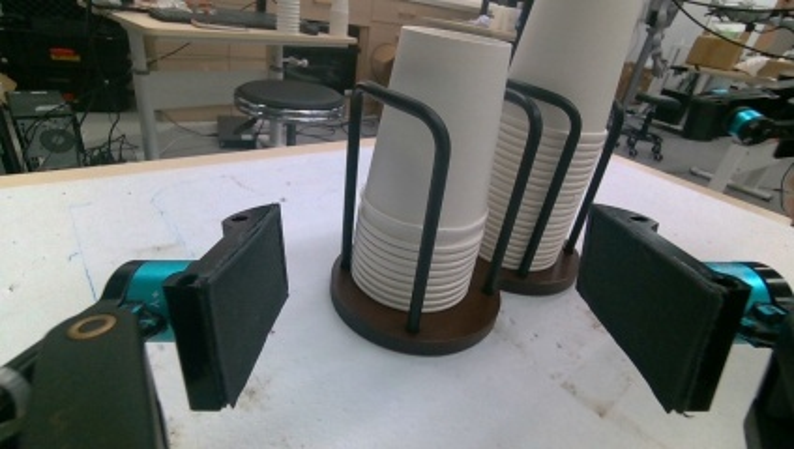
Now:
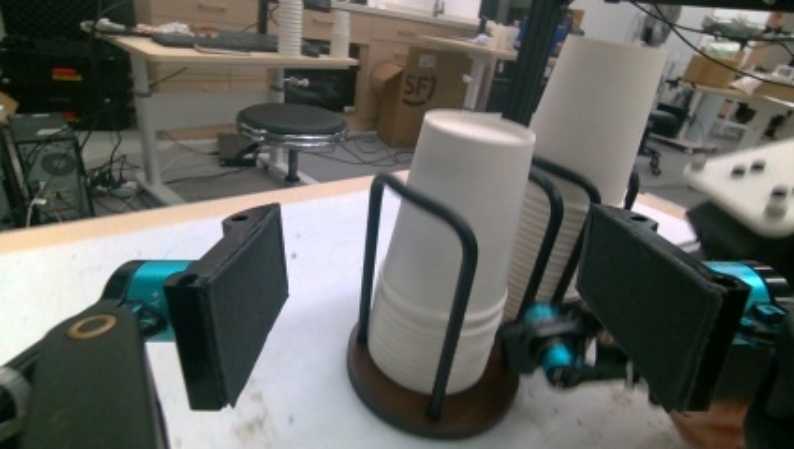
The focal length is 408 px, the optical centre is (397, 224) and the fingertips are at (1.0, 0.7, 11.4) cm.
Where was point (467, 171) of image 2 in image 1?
[443, 74]
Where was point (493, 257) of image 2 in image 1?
[469, 167]
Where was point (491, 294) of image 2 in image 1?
[470, 209]
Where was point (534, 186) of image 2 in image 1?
[513, 106]
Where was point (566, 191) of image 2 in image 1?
[546, 113]
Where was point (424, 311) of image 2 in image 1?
[402, 223]
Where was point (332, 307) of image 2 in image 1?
[318, 242]
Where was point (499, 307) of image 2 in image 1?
[479, 224]
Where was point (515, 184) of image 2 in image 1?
[493, 88]
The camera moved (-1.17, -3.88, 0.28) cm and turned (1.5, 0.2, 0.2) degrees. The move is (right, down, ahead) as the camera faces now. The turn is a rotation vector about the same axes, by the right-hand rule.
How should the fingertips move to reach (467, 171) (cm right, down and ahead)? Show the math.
Same point in image 1: (443, 74)
Lens distortion: small
Corrected for the turn = (443, 74) rotated by (-1.5, -0.2, -0.2) degrees = (441, 86)
Disparity in y = 86 - 171 = -85 px
Pixels from centre = 86 - 224 = -138 px
Depth = (focal length * move down - pixels from centre * move ahead) / disparity = (408 * (-3.88) - (-138) * 0.28) / (-85) = (-1583.04 - (-38.64)) / (-85) = -1544.4 / (-85) = 18.2 cm
Right of the camera = (x - centre x) * depth / focal length = (467 - 397) * 18.2 / 408 = 3.1 cm
Down from the camera = (y - centre y) * depth / focal length = (171 - 224) * 18.2 / 408 = -2.4 cm
From the fingertips = (right, down, depth) - fingertips = (3.1, -2.4, 18.2) - (1.0, 0.7, 11.4) = (2.1, -3.1, 6.8) cm
Between the fingers? no
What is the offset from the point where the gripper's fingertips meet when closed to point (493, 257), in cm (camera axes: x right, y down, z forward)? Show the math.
Same point in image 1: (469, 167)
Lens distortion: small
Corrected for the turn = (469, 167) rotated by (-1.5, -0.2, -0.2) degrees = (467, 178)
Disparity in y = 178 - 257 = -79 px
Pixels from centre = 178 - 224 = -46 px
Depth = (focal length * move down - pixels from centre * move ahead) / disparity = (408 * (-3.88) - (-46) * 0.28) / (-79) = (-1583.04 - (-12.88)) / (-79) = -1570.16 / (-79) = 19.9 cm
Right of the camera = (x - centre x) * depth / focal length = (493 - 397) * 19.9 / 408 = 4.7 cm
Down from the camera = (y - centre y) * depth / focal length = (257 - 224) * 19.9 / 408 = 1.6 cm
From the fingertips = (right, down, depth) - fingertips = (4.7, 1.6, 19.9) - (1.0, 0.7, 11.4) = (3.7, 0.9, 8.5) cm
Between the fingers? no
